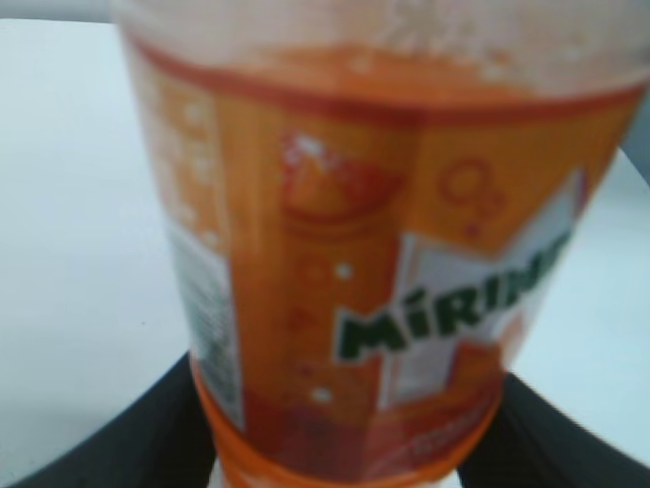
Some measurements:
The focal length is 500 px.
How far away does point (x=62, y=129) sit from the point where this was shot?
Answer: approximately 0.328 metres
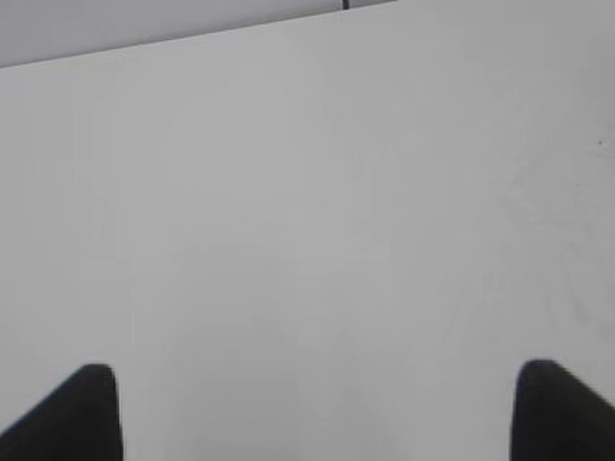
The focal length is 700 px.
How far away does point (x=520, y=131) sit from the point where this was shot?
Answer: approximately 0.556 metres
